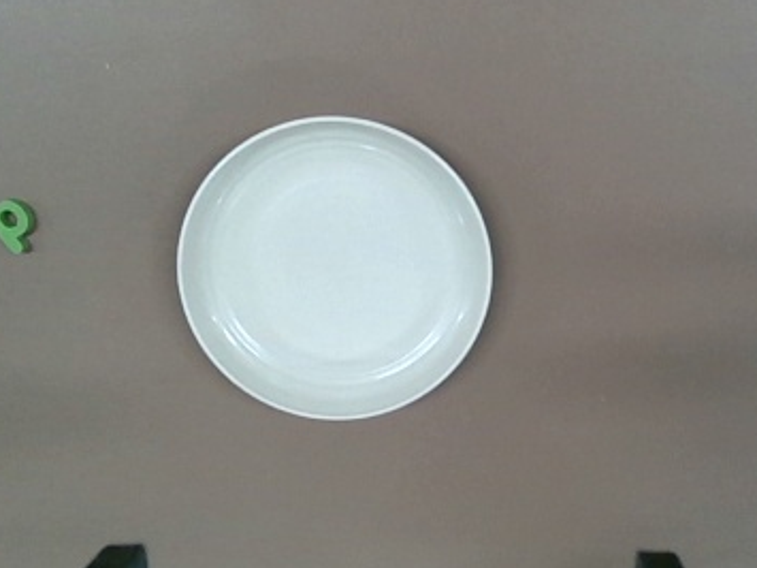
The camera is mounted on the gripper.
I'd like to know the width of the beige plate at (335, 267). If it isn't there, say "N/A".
7.9 inches.
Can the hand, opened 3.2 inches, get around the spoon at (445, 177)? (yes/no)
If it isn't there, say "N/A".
N/A
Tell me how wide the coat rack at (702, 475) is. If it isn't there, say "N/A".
N/A
